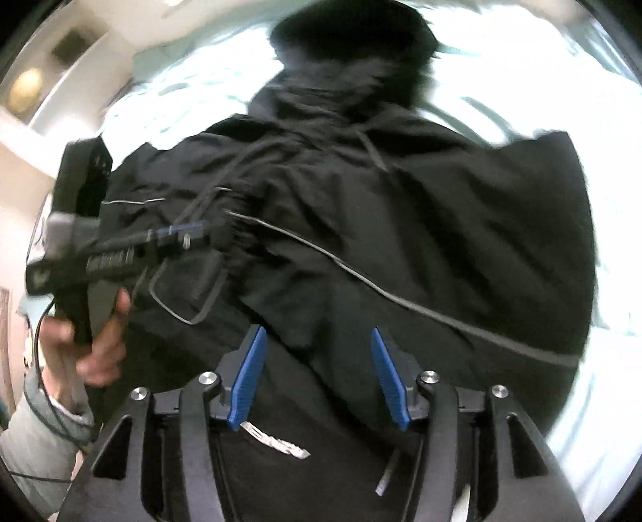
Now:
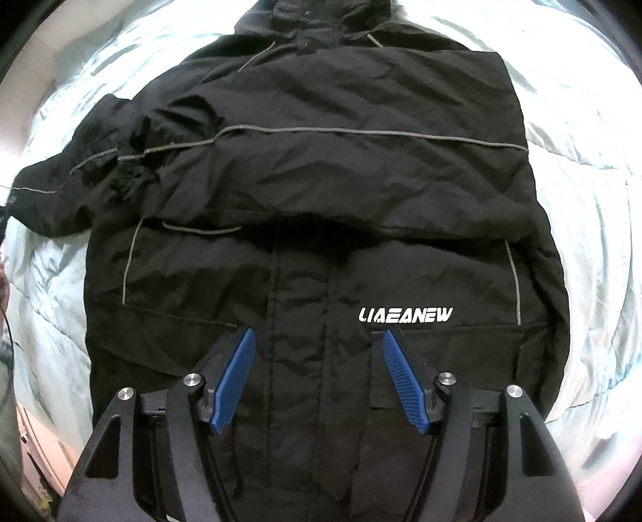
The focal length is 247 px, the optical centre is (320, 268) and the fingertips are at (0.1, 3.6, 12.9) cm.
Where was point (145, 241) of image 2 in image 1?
[141, 295]
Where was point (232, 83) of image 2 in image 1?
[214, 188]
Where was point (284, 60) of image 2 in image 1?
[260, 169]
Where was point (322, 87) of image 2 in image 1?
[274, 223]
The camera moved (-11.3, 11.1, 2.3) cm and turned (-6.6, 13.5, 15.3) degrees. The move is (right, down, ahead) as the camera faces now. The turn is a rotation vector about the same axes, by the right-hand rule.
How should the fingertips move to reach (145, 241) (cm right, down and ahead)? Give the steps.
Match in image 1: (141, 295)
Lens distortion: too large to triangulate
Estimated depth ~ 20.9 cm
Right of the camera ~ -18.2 cm
Down from the camera ~ -2.8 cm
From the fingertips = (right, down, depth) - fingertips = (-18.2, -2.8, 20.9) - (0.1, 3.6, 12.9) = (-18.3, -6.4, 8.0) cm
Would the fingertips close on that exact spot? no
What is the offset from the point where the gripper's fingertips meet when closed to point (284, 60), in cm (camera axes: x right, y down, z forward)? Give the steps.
Match in image 1: (260, 169)
Lens distortion: significant, but it mostly cancels in the depth
Without the rotation = (260, 169) rotated by (6.6, -13.5, -15.3) degrees = (155, 153)
Parallax in x = 155 - 284 = -129 px
Pixels from centre = 155 - 320 = -165 px
Depth = (focal length * move right - pixels from centre * move ahead) / parallax = (247 * (-11.3) - (-165) * 2.3) / (-129) = (-2791.1 - (-379.5)) / (-129) = -2411.6 / (-129) = 18.7 cm
Right of the camera ~ -3.7 cm
Down from the camera ~ -21.6 cm
From the fingertips = (right, down, depth) - fingertips = (-3.7, -21.6, 18.7) - (0.1, 3.6, 12.9) = (-3.8, -25.2, 5.8) cm
Would the fingertips close on that exact spot? no
